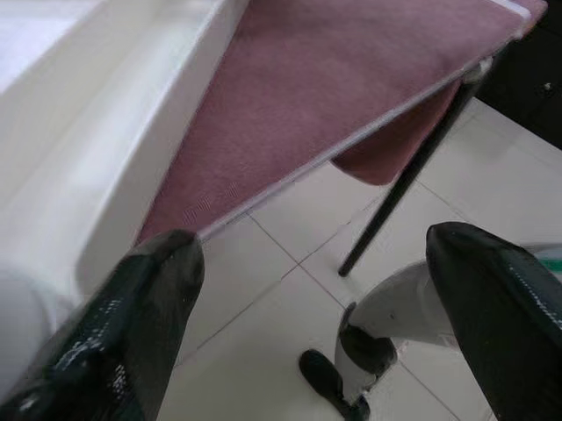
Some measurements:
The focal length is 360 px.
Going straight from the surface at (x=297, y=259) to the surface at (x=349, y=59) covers 79.6 centimetres.
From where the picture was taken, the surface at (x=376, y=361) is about 50.5 centimetres away.
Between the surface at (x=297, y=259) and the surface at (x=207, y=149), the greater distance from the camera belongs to the surface at (x=297, y=259).
